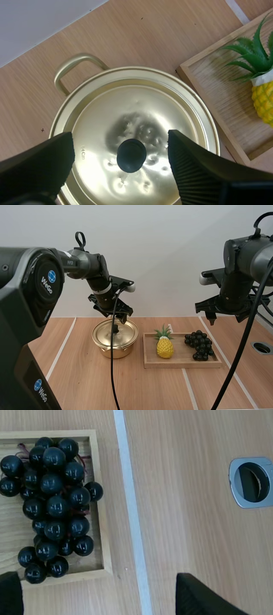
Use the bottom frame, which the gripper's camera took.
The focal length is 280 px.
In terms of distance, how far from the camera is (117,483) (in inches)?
12.89

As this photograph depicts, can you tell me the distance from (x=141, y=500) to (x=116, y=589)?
0.107 m

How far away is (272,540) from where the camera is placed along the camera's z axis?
37.1 centimetres

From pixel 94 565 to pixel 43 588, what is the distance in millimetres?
59

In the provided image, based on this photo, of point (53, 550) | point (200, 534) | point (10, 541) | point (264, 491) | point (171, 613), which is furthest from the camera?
point (264, 491)

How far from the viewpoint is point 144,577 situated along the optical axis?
0.321 m

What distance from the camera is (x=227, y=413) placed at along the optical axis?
1.244 ft

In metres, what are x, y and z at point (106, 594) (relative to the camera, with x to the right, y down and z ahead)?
(-0.033, 0.091, 0.307)

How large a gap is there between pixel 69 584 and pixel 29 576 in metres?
0.057

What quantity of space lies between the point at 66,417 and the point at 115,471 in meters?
0.085

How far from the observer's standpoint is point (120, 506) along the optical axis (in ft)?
1.064

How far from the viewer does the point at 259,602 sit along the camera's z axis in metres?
0.354

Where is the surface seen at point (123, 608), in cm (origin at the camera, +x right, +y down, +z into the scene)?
(-1.5, 10.8, 31.0)

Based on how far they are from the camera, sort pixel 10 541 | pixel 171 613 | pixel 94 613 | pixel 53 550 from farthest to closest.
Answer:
pixel 171 613, pixel 94 613, pixel 10 541, pixel 53 550

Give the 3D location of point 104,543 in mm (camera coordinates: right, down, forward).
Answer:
(-34, 32, 291)

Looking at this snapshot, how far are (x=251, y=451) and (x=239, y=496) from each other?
0.228 feet

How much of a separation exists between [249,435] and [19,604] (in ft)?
1.210

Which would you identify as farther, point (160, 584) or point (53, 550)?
point (160, 584)

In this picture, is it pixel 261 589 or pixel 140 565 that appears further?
pixel 261 589

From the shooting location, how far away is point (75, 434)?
11.71 inches

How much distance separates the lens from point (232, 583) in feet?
1.143

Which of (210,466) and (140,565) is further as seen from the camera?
(210,466)

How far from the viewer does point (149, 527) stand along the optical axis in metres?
0.330
